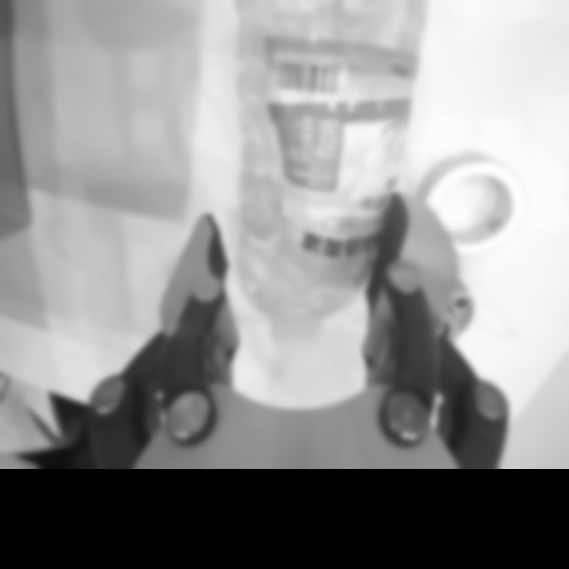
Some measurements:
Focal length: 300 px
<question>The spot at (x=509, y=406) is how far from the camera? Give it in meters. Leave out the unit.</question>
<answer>0.213</answer>
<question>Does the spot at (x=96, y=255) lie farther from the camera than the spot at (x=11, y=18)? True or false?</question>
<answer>True</answer>
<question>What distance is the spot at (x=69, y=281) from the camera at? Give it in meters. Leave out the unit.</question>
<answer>0.238</answer>
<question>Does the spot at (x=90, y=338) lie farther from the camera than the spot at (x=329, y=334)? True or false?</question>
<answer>True</answer>
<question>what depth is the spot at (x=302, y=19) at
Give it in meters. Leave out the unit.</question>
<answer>0.084</answer>
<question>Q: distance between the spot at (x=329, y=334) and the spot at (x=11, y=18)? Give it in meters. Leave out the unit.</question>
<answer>0.276</answer>
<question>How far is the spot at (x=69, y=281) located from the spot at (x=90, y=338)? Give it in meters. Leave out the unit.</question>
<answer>0.054</answer>
